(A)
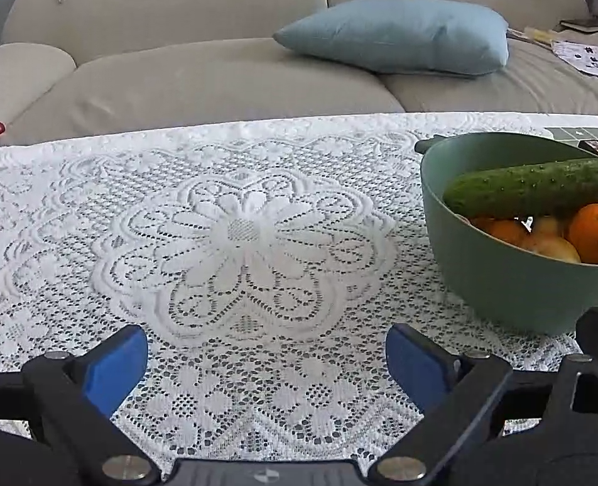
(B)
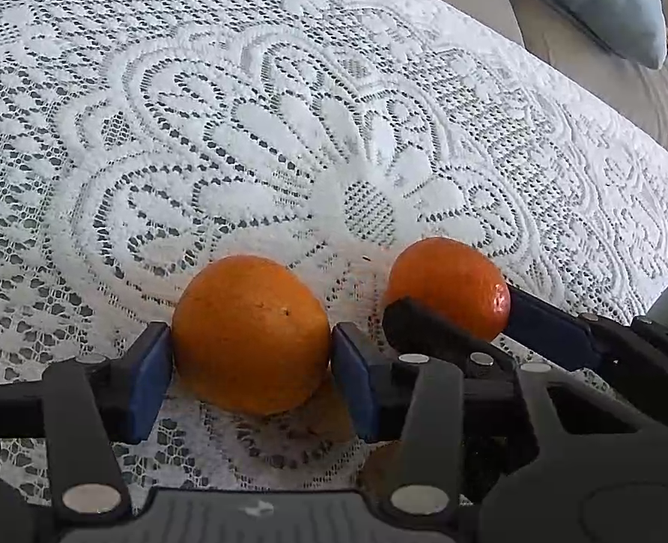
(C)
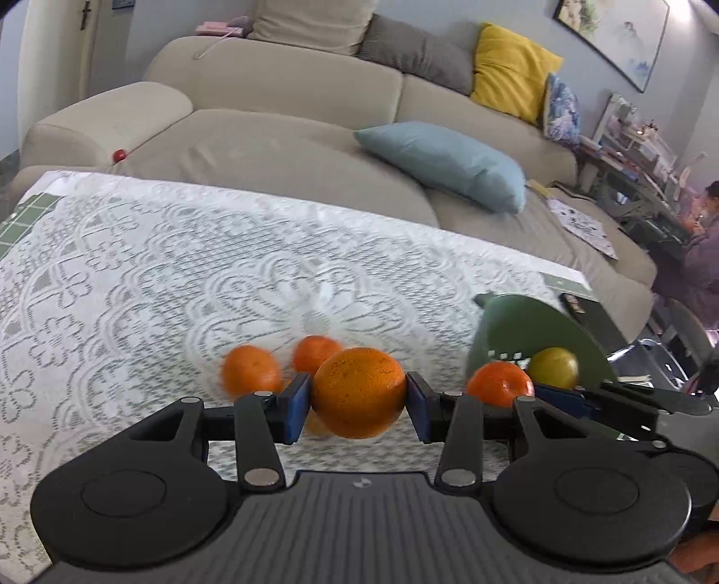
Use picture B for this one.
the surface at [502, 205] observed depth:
31.2 cm.
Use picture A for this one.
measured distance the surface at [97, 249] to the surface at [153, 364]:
15.2 cm.
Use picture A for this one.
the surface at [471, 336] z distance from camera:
29.9 cm.
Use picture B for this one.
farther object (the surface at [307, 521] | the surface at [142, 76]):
The surface at [142, 76].
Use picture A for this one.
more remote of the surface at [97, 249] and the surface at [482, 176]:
The surface at [97, 249].
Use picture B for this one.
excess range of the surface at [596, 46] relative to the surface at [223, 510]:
59.3 cm.
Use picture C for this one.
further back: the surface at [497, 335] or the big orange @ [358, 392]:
The surface at [497, 335].
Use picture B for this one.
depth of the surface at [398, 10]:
38.4 cm.
